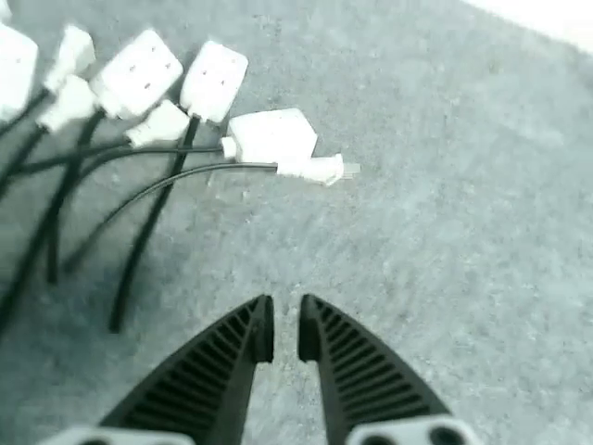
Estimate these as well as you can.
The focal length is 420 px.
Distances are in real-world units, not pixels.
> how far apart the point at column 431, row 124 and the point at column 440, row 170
About 3.5 cm apart.
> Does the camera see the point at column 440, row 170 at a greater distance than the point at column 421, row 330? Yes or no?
yes
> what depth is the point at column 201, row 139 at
Somewhere near 23.5 cm.
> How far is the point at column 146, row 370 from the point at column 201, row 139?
My estimate is 12.3 cm.
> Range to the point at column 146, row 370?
Somewhere near 18.4 cm.
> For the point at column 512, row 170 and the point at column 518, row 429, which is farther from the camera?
The point at column 512, row 170 is more distant.
